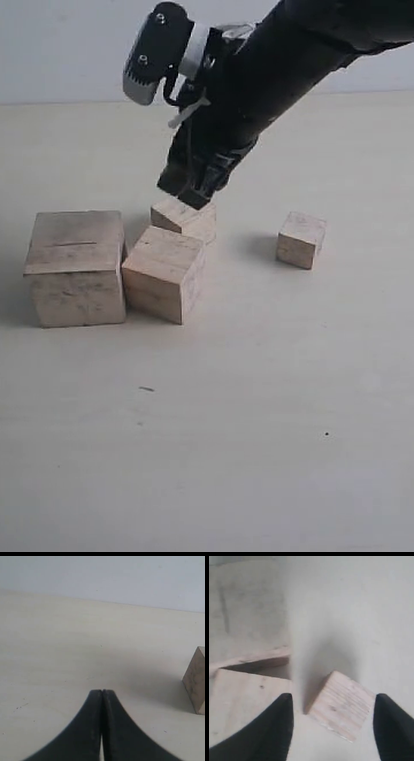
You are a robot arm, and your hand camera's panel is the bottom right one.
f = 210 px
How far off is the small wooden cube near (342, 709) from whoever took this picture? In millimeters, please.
about 192 mm
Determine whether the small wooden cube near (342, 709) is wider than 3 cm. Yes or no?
yes
